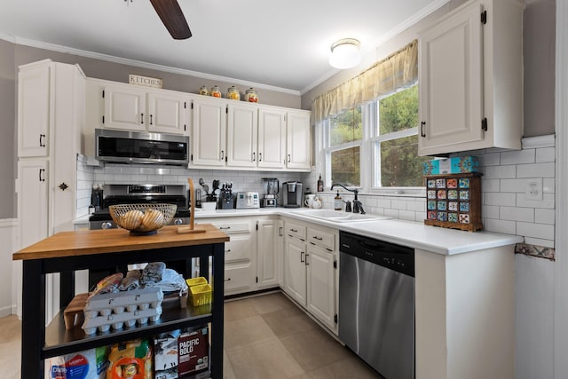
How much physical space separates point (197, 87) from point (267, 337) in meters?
2.88

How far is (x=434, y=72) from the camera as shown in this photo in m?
1.71

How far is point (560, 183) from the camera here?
1.37 metres

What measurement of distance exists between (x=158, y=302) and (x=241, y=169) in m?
2.26

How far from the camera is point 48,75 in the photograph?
90.9 inches

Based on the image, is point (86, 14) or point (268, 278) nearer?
point (86, 14)

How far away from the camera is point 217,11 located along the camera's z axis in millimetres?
2150

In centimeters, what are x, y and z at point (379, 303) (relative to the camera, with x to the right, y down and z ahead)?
(59, 70, 166)

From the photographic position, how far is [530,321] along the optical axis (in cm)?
148

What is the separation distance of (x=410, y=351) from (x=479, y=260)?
606 mm

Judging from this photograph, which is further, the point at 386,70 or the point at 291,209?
the point at 291,209

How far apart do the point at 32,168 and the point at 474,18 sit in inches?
135

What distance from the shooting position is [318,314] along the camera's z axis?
2291mm

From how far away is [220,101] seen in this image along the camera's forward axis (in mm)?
3170

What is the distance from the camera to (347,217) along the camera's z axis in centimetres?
265

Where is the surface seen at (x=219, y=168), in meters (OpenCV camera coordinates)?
(-0.76, -0.25, 3.20)

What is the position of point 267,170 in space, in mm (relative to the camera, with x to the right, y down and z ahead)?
(-214, -243, 3510)

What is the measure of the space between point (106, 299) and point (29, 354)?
29cm

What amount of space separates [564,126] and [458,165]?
1.64ft

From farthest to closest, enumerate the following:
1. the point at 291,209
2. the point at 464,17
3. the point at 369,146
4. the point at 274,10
the point at 291,209, the point at 369,146, the point at 274,10, the point at 464,17

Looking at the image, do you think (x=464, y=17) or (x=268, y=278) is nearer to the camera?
(x=464, y=17)

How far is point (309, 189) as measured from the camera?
3756 millimetres

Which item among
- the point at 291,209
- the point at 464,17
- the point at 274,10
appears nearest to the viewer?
the point at 464,17
